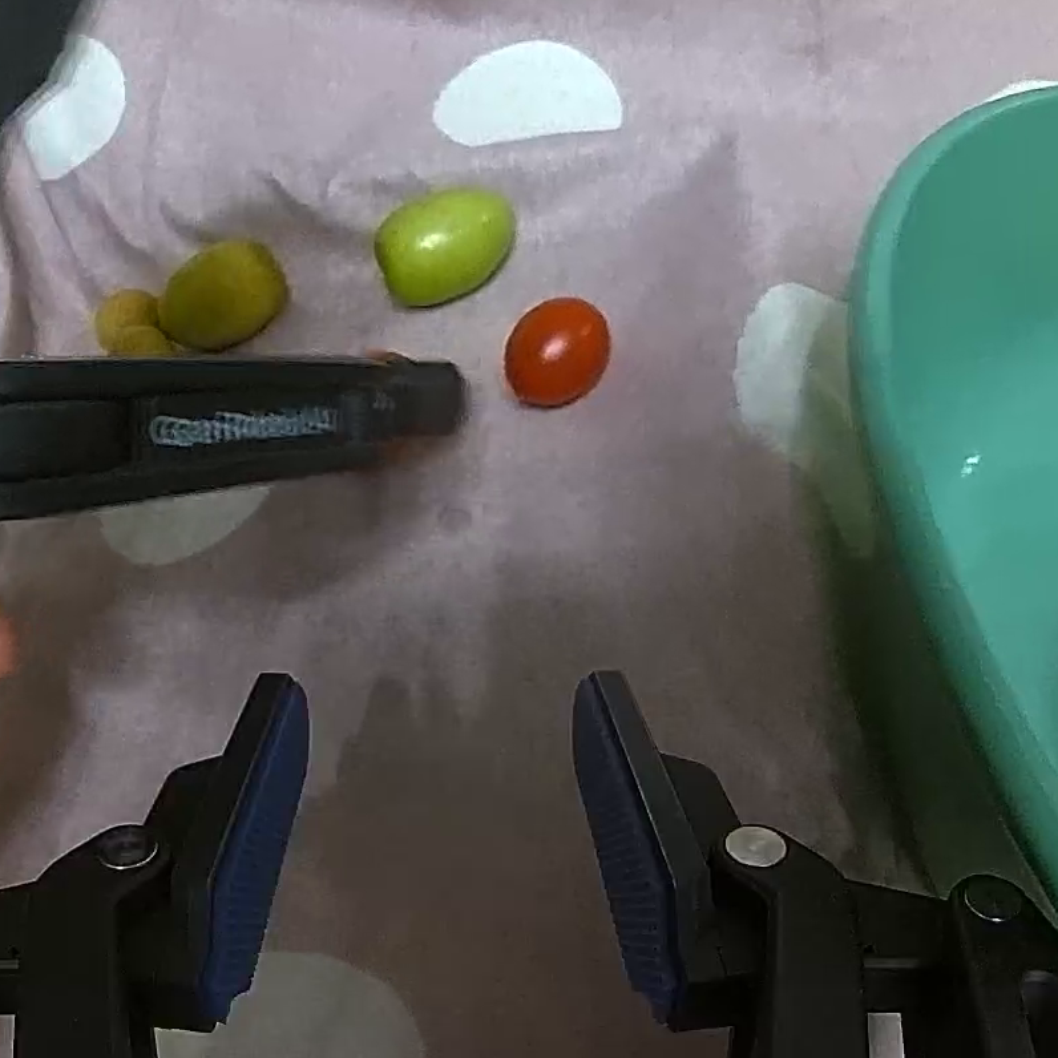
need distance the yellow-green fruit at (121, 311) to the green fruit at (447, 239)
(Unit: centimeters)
12.7 centimeters

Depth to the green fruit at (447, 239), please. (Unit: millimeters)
239 millimeters

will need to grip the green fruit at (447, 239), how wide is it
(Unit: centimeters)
4.3 centimeters

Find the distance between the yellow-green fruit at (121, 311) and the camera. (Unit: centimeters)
28.1 centimeters

